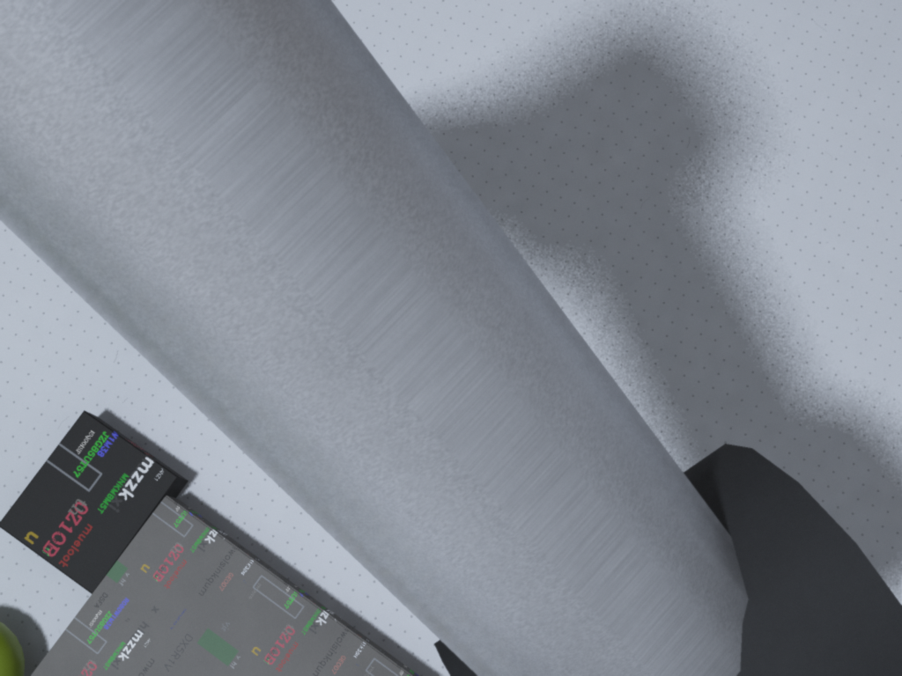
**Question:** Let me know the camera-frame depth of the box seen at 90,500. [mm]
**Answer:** 681 mm

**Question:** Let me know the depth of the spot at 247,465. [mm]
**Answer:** 713 mm

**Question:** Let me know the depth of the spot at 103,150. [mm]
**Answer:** 185 mm

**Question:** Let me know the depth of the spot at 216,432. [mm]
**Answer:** 717 mm

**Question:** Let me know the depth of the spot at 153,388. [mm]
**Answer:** 723 mm

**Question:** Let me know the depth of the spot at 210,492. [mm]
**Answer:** 710 mm

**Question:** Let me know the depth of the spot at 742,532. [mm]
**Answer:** 300 mm

